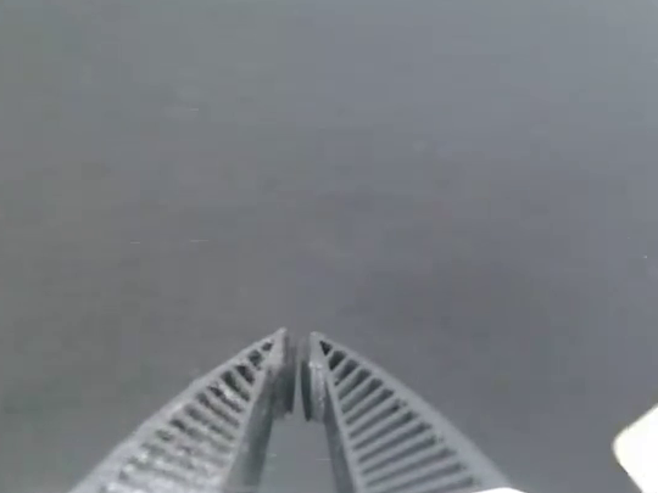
### Camera distance of pixel <345, 258>?
~9.8 in

### For this image, determine the depth of pixel <355, 211>.
~10.1 in

### How far away from the viewer does pixel <372, 3> sit?
~12.0 in

